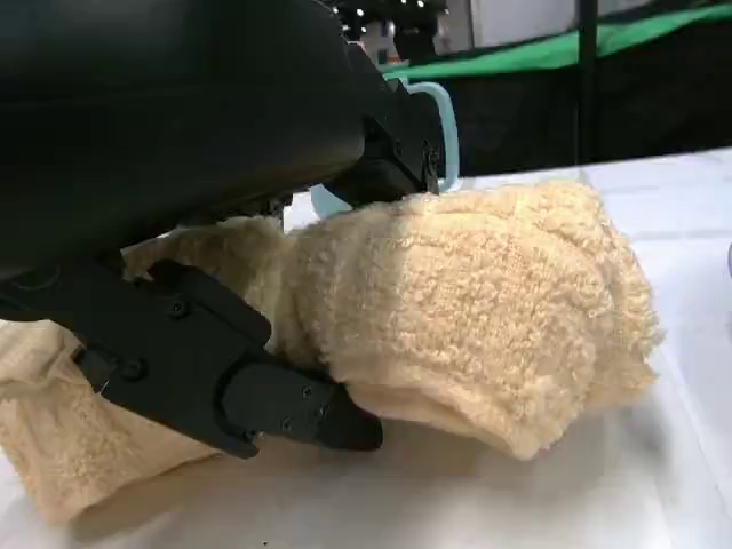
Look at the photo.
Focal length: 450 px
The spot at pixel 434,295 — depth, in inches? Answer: Approximately 3.6 inches.
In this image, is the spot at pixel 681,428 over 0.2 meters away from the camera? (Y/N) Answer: N
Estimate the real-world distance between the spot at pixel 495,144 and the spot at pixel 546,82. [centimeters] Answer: Approximately 11.4 centimeters.
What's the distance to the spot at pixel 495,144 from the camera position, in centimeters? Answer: Its depth is about 72.9 centimeters.
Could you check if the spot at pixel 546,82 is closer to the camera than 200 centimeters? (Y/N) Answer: Y
